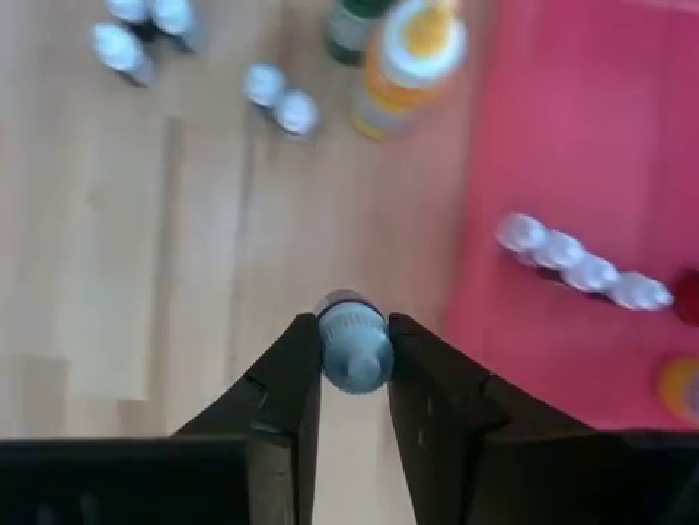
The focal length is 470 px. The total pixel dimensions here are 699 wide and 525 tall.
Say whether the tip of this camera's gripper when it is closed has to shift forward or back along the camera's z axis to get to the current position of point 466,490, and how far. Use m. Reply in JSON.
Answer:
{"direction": "back", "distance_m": 0.043}

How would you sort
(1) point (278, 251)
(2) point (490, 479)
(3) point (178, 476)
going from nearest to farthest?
(3) point (178, 476)
(2) point (490, 479)
(1) point (278, 251)

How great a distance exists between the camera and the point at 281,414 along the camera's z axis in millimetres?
62

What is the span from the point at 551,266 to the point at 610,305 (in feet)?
0.230

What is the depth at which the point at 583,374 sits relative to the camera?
27.7cm

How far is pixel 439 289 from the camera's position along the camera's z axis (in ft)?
0.874

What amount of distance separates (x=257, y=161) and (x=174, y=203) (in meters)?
0.050

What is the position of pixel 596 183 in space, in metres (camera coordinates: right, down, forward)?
(0.136, -0.044, 0.271)

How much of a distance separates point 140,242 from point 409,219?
0.147 meters

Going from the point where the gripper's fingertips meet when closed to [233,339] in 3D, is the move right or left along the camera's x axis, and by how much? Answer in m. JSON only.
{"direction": "left", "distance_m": 0.067}

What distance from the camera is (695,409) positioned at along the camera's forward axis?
0.829 ft

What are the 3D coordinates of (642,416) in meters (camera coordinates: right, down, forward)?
(0.168, 0.088, 0.282)

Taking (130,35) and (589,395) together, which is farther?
(589,395)

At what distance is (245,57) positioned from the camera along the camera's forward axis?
24.9 centimetres

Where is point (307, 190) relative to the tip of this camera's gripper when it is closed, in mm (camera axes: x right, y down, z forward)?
(-26, -57, 147)

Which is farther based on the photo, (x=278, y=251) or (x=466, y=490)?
(x=278, y=251)

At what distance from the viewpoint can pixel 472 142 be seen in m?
0.263

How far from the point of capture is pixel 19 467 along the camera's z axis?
0.031 metres

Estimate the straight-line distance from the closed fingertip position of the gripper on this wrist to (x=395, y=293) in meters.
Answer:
0.156

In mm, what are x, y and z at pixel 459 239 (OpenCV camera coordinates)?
(60, -12, 266)

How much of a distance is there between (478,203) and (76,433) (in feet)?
0.839

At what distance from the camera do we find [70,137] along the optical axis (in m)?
0.242

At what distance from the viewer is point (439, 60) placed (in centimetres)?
16.4

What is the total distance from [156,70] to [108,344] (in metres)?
0.150

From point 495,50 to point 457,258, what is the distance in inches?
4.52

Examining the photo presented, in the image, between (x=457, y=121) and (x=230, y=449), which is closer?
(x=230, y=449)

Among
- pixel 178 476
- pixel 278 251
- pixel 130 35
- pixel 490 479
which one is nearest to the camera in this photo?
pixel 178 476
